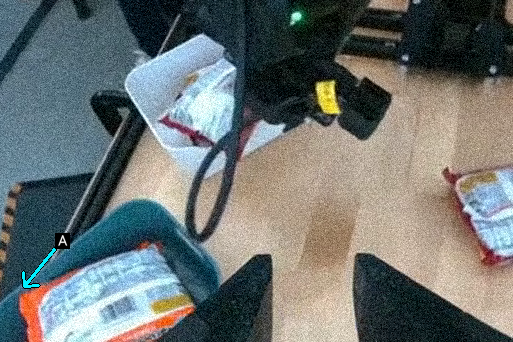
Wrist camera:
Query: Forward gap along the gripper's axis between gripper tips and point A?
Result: 27.5 cm.
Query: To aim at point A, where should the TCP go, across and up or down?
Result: 24.1 cm to the left / 17.5 cm down.
